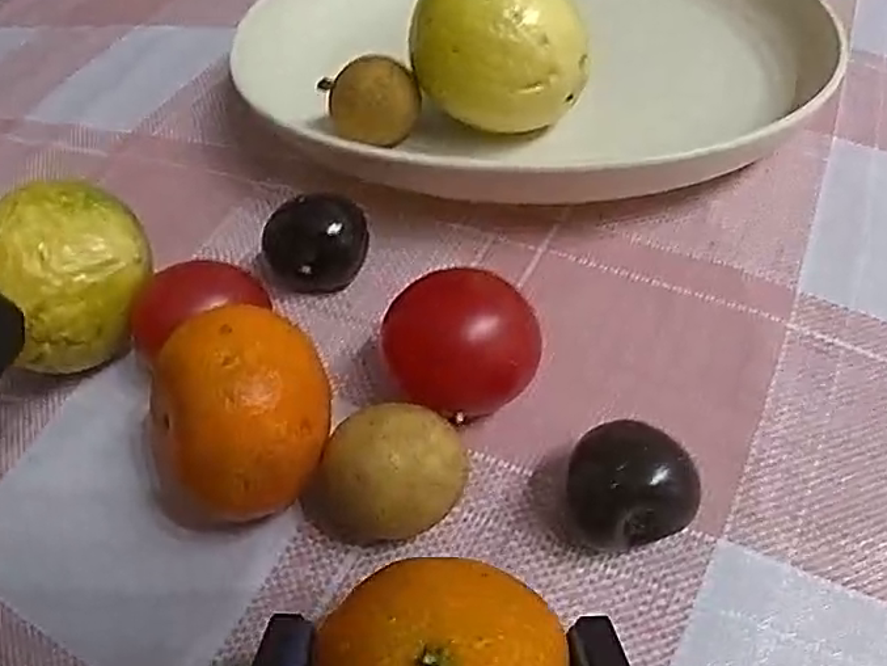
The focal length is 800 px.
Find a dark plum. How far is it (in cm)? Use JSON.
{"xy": [634, 485], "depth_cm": 12.3}
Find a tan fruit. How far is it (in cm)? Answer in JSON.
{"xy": [396, 472], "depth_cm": 12.8}
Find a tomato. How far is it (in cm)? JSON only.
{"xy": [461, 341], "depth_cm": 13.9}
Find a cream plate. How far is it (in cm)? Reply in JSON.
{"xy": [730, 0], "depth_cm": 23.3}
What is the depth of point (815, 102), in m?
0.164
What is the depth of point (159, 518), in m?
0.148
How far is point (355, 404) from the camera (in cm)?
16.1
